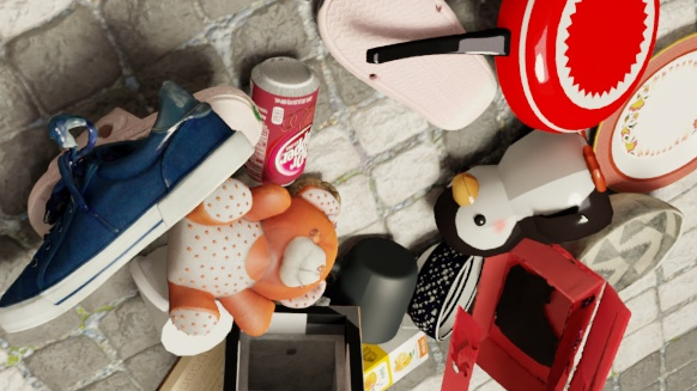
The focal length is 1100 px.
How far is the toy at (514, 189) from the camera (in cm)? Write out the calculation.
Opposite edges: (435, 221), (599, 172)
Physical size parallel to the image plane ~ 18.8 cm
Size in pixels = sqrt((599 - 435)**2 + (221 - 172)**2) = 171 px
Depth = focal length * physical size / size in pixels = 1100 * 18.8 / 171 = 120.9 cm
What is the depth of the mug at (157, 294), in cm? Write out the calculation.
Opposite edges: (131, 262), (213, 348)
Physical size parallel to the image plane ~ 12.0 cm
Size in pixels = sqrt((213 - 131)**2 + (348 - 262)**2) = 119 px
Depth = focal length * physical size / size in pixels = 1100 * 12.0 / 119 = 110.9 cm
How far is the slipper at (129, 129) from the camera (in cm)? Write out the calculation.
Opposite edges: (28, 196), (257, 107)
Physical size parallel to the image plane ~ 22.2 cm
Size in pixels = sqrt((257 - 28)**2 + (196 - 107)**2) = 246 px
Depth = focal length * physical size / size in pixels = 1100 * 22.2 / 246 = 99.3 cm
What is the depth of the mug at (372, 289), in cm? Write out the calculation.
Opposite edges: (394, 241), (362, 342)
Physical size parallel to the image plane ~ 11.9 cm
Size in pixels = sqrt((394 - 362)**2 + (342 - 241)**2) = 106 px
Depth = focal length * physical size / size in pixels = 1100 * 11.9 / 106 = 123.5 cm
